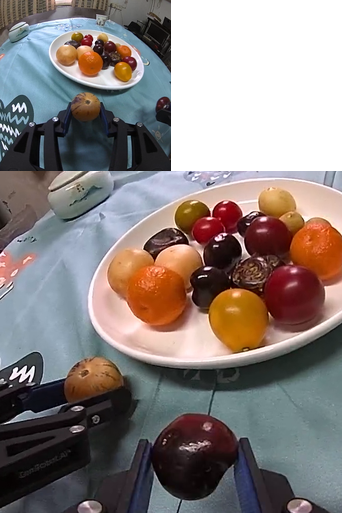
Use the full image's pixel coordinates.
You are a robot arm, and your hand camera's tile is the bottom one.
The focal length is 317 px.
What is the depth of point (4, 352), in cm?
33.1
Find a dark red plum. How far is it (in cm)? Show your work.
Position in the image: (194, 454)
Opposite edges: (160, 432), (222, 477)
Span in the image = sqrt((222 - 160)^2 + (477 - 432)^2) = 77 px
True span ≈ 2.8 cm
Depth = focal length * true span / span in the image = 317 * 2.8 / 77 = 11.5 cm
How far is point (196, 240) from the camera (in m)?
0.29
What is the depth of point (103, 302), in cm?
27.0
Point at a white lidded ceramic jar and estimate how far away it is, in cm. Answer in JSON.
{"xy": [80, 189], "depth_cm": 49.1}
